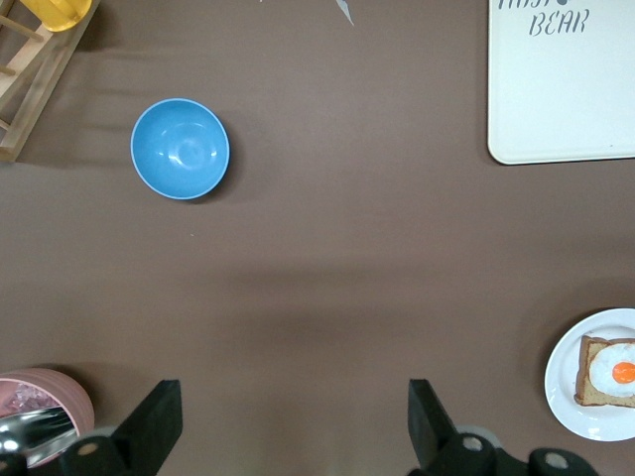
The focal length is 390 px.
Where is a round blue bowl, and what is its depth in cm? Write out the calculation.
Pixel: (181, 149)
Edges: (180, 98), (180, 199)
Size in the image = 199 - 98 = 101 px
Physical size ≈ 13.8 cm
Depth = focal length · physical size / size in the image = 390 · 13.8 / 101 = 53.3 cm
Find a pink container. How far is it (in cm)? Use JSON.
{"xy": [45, 407], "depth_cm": 59.2}
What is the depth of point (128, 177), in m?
0.575
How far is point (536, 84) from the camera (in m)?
0.552
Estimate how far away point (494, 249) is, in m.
0.591
